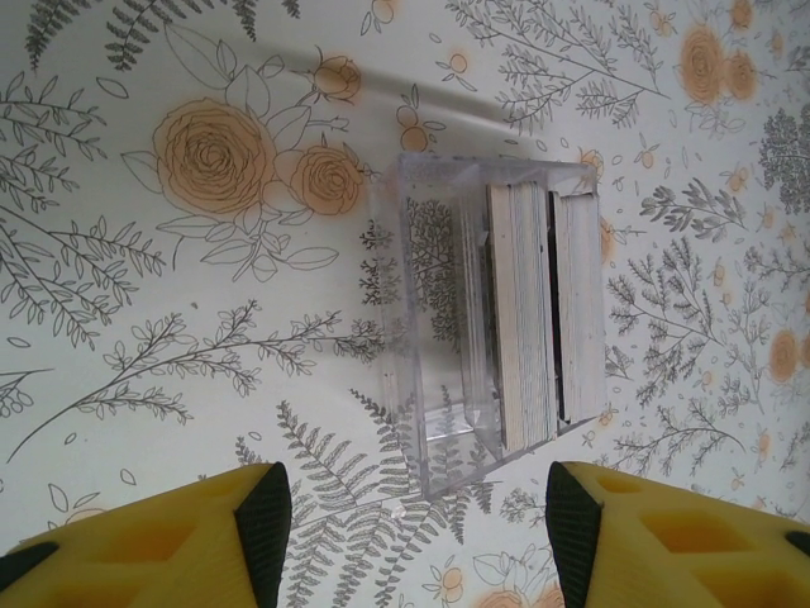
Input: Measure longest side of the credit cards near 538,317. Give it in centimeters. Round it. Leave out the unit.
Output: 8
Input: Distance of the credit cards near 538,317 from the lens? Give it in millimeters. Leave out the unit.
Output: 158
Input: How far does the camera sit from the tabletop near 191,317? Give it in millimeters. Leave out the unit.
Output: 171
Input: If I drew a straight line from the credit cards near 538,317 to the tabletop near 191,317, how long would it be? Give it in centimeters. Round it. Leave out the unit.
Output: 12
